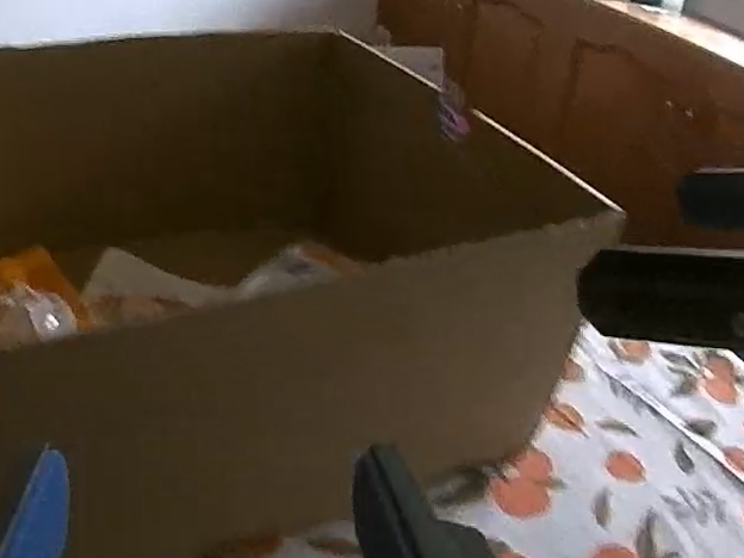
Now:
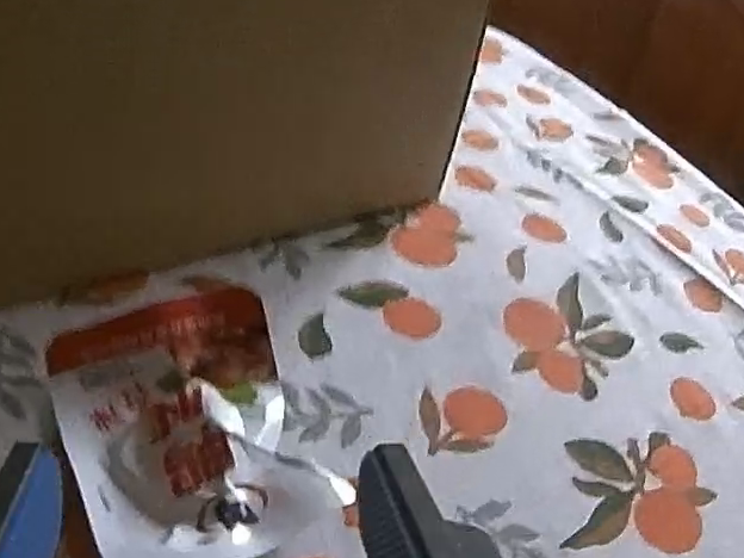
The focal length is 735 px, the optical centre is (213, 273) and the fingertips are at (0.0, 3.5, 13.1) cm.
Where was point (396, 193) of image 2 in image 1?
[496, 447]
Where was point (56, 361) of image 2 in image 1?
out of view
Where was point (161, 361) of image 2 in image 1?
out of view
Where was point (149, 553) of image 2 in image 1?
out of view
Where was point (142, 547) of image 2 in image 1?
out of view
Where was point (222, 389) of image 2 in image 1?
out of view
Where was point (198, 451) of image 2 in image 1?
out of view
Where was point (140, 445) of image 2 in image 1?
out of view
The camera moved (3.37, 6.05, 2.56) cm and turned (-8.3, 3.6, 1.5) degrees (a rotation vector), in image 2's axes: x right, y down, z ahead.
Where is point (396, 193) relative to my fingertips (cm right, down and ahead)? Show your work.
Same point in image 1: (496, 447)
Lens distortion: too large to triangulate
Estimated depth ~ 28.5 cm
Right of the camera ~ 7.3 cm
Down from the camera ~ -3.2 cm
From the fingertips = (right, down, depth) - fingertips = (7.3, -3.2, 28.5) - (0.0, 3.5, 13.1) = (7.3, -6.7, 15.4) cm
Would the fingertips close on that exact spot? no
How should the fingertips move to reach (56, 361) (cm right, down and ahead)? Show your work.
Same point in image 1: out of view, so can't triangulate
Estimated depth ~ 21.4 cm
Right of the camera = (x - centre x) * depth / focal length = (56 - 213) * 21.4 / 735 = -4.6 cm
Down from the camera = (y - centre y) * depth / focal length = (361 - 273) * 21.4 / 735 = 2.6 cm
From the fingertips = (right, down, depth) - fingertips = (-4.6, 2.6, 21.4) - (0.0, 3.5, 13.1) = (-4.6, -0.9, 8.3) cm
Would the fingertips close on that exact spot? no
